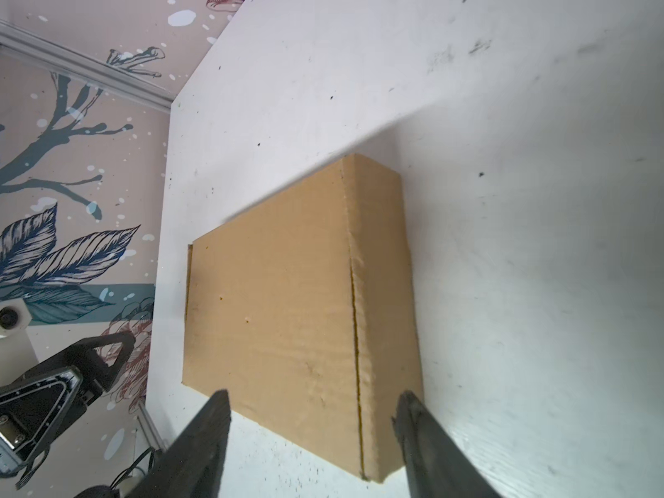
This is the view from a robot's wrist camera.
### left/right distance from the fingertips to the box seen at (274,310)
Use a full sentence.
To line the gripper up with the box seen at (274,310), it needs to move 2.7 cm left.

### Forward distance along the tool axis, fingertips to the box seen at (274,310)? Use a full sentence.
The remaining forward travel before the fingers are even with the box seen at (274,310) is 10.2 cm.

